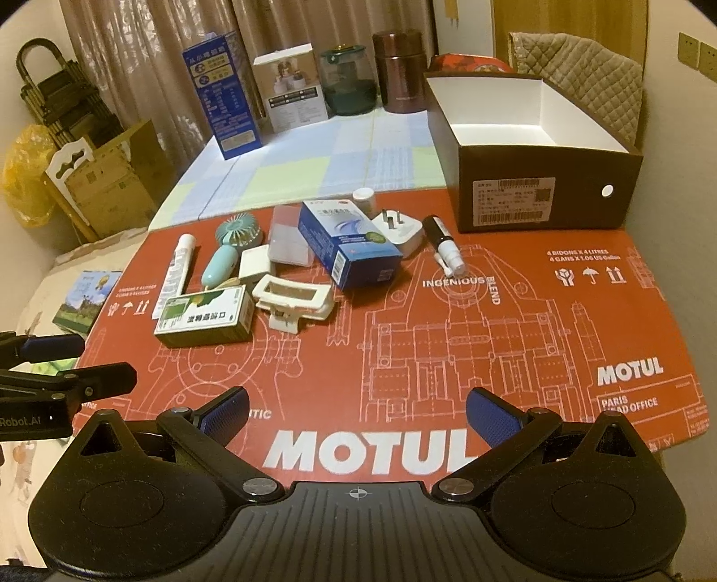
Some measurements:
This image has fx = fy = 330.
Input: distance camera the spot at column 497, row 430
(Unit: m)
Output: 0.104
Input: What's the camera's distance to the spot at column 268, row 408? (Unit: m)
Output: 0.295
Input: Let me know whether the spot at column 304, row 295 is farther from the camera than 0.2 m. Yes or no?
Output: yes
